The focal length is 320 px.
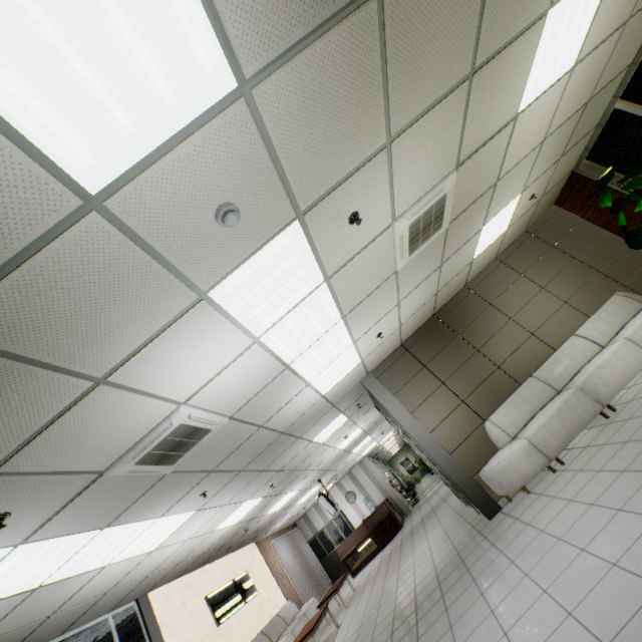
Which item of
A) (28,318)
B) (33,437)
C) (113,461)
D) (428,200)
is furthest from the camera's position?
(428,200)

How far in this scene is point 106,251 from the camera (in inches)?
72.6

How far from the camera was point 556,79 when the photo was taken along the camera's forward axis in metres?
3.83

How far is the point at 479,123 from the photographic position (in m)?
3.42

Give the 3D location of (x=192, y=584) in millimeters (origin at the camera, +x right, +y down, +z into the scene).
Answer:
(-3423, 6992, 8523)

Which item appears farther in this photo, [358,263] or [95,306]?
[358,263]

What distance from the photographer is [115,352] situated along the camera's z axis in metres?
2.35

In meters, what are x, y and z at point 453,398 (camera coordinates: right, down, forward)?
(2.66, 1.55, 6.42)

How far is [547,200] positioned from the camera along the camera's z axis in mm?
7023

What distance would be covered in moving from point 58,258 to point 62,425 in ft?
4.95

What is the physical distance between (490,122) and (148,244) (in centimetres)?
372

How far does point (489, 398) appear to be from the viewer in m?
6.27

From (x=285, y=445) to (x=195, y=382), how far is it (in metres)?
3.95

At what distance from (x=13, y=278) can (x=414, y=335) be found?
6624 millimetres

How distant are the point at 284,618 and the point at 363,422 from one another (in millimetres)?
6575

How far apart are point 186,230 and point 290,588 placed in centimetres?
1469

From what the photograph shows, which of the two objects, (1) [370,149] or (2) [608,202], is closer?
(1) [370,149]

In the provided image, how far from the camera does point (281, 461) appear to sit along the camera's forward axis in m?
7.22

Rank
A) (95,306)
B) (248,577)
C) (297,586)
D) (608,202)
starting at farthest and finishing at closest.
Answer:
(297,586) > (248,577) > (608,202) > (95,306)

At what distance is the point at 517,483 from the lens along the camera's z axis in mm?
5094

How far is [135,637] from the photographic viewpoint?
6.52 metres

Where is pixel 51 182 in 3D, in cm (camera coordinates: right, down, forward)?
(-125, -64, 149)

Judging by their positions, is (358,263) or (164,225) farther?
(358,263)
